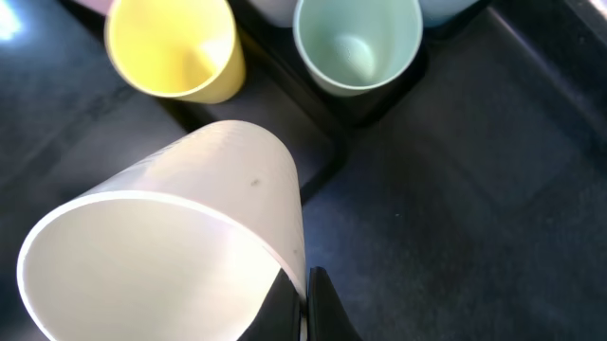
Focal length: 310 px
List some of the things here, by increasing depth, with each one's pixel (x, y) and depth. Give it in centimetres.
yellow plastic cup: [179, 49], 24.8 cm
black tray: [454, 26], 26.2 cm
light green cup: [348, 47], 26.7 cm
black tray: [363, 110], 27.2 cm
black tray: [318, 146], 27.4 cm

